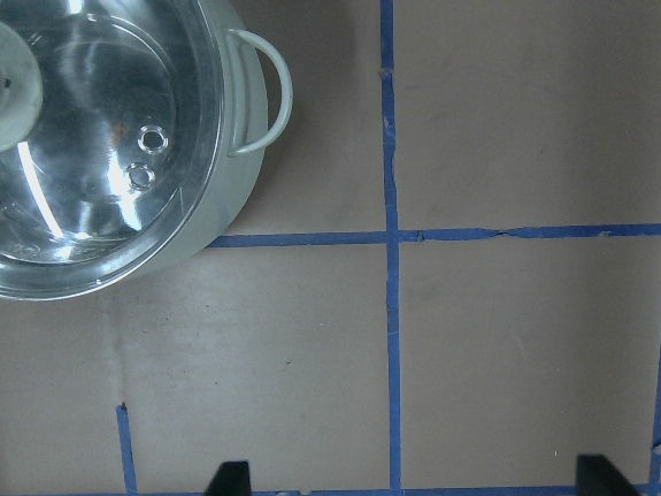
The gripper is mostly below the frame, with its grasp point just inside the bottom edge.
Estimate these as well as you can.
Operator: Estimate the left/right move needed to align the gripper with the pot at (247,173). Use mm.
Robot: left by 99 millimeters
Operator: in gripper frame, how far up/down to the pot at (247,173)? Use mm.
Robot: up by 110 millimeters
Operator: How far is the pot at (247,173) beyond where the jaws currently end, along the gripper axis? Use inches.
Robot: 8.8 inches
